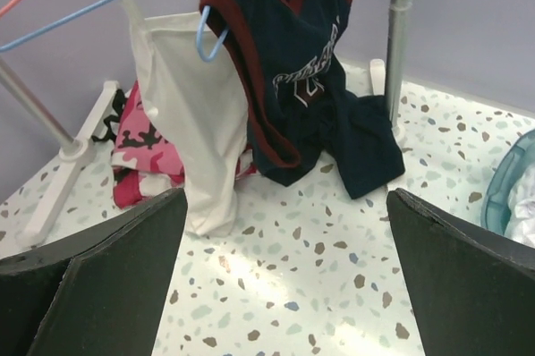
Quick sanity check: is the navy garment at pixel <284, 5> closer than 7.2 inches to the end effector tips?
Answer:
nope
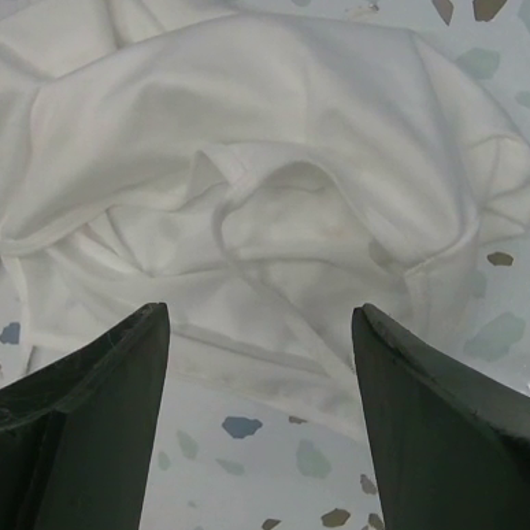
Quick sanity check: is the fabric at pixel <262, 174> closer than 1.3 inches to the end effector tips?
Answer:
nope
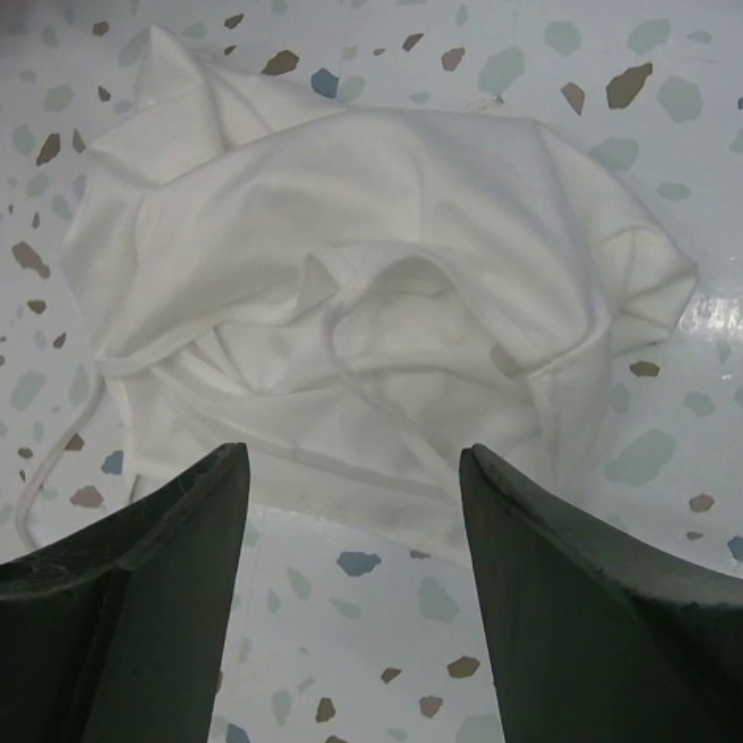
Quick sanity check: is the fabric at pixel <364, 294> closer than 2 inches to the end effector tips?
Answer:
nope
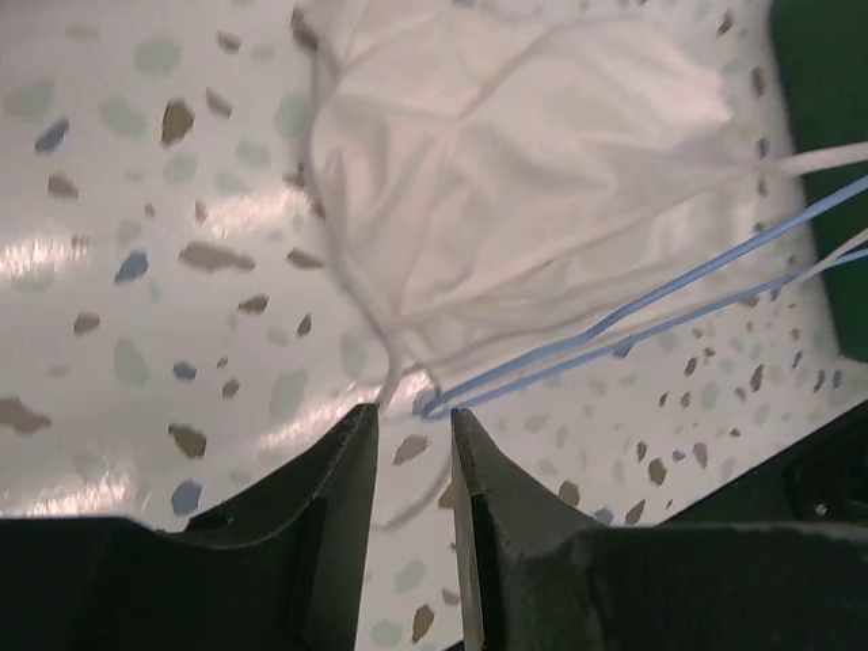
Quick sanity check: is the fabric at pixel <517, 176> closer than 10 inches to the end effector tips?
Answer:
yep
